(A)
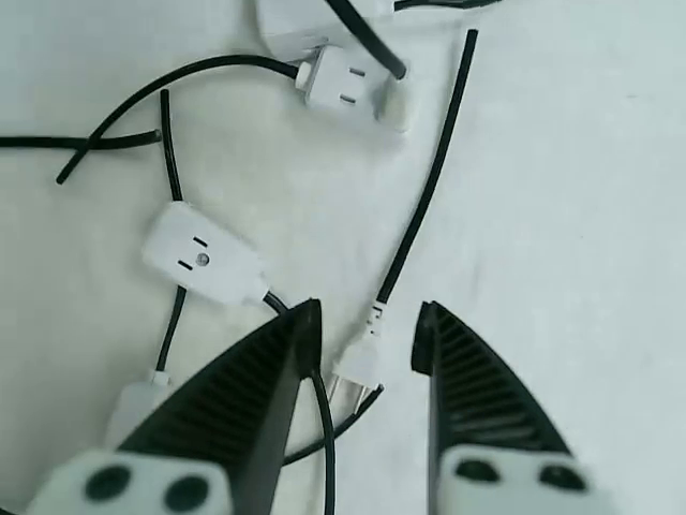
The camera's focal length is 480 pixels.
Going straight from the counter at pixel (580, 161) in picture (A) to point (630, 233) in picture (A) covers 42 mm.
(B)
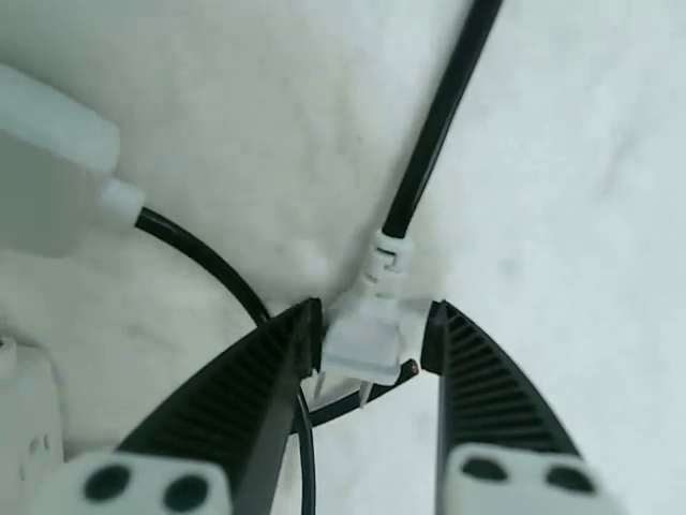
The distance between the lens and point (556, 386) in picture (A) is 234 mm.
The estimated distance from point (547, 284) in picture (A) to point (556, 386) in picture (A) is 50 mm.
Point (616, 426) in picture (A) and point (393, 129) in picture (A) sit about 179 mm from each other.
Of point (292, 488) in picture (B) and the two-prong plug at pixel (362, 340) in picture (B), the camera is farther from point (292, 488) in picture (B).
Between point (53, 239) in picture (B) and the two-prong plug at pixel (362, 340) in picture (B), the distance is 73 mm.
